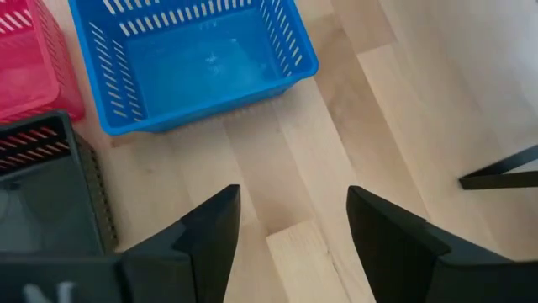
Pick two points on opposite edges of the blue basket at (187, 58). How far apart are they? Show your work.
True span ~ 15.6 cm
Edges: (87, 67), (317, 67)
Apparent span = 317 - 87 = 230 px
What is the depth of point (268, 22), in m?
0.242
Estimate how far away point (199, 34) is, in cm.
25.0
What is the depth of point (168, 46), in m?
0.246
